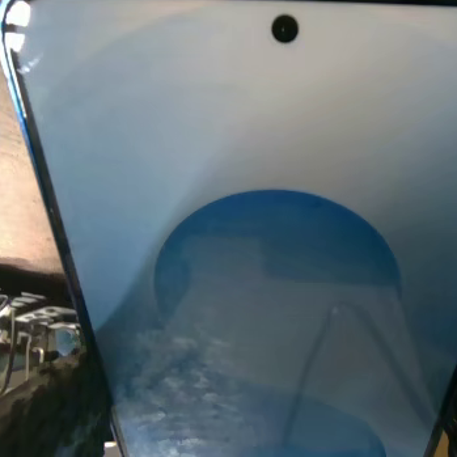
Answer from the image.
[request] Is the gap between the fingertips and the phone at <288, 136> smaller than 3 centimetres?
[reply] No
